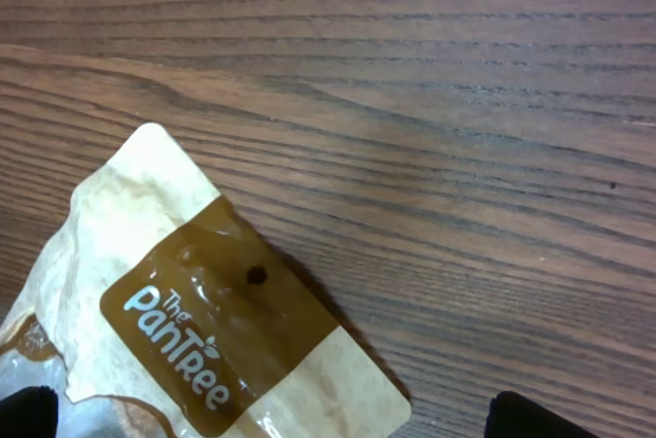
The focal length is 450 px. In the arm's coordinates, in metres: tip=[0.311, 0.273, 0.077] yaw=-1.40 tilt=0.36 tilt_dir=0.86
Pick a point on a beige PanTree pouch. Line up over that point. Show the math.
Beige PanTree pouch: at (230, 401)
Going straight down, the gripper lands at: (325, 307)
Offset right in the picture ≈ -0.035 m
Offset up in the picture ≈ -0.036 m
Picture right, in the arm's axes = (cos(yaw), sin(yaw)) = (cos(-1.40), sin(-1.40)) = (0.170, -0.985)
Picture up, in the arm's axes = (-sin(yaw), cos(yaw)) = (0.985, 0.170)
Move = offset right × picture right + offset up × picture up = -0.035 × (0.170, -0.985) + (-0.036) × (0.985, 0.170) = (-0.041, 0.028) m
New position = tip + move = (0.311, 0.273) + (-0.041, 0.028) = (0.270, 0.301) m
Distance to move = √((-0.041)² + 0.028²) = 0.050 m
Lined up to begin with (within 0.02 m)? 0.050 ≥ 0.02, so no
